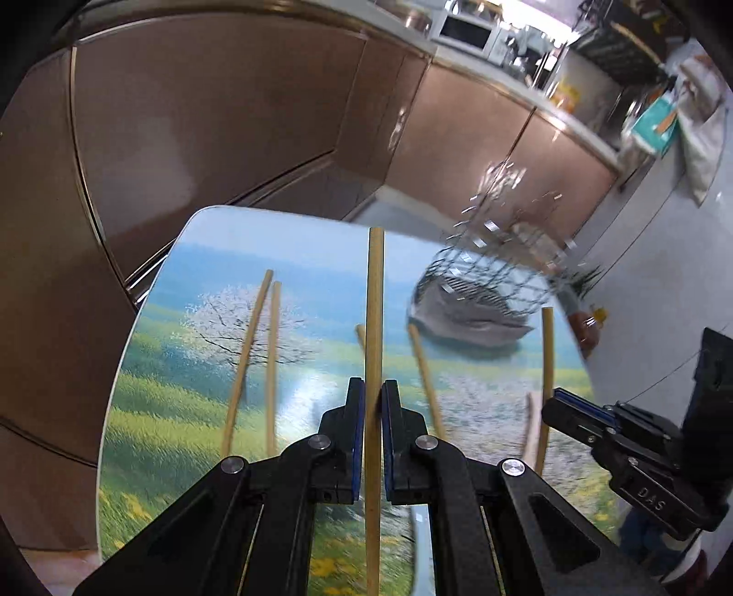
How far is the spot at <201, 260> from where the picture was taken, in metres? 0.276
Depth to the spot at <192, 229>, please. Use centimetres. 29.9
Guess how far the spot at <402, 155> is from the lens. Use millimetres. 1143
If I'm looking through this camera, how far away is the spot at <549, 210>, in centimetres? 101.5
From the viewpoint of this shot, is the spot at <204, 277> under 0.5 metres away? yep
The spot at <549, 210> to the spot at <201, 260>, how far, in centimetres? 129.0
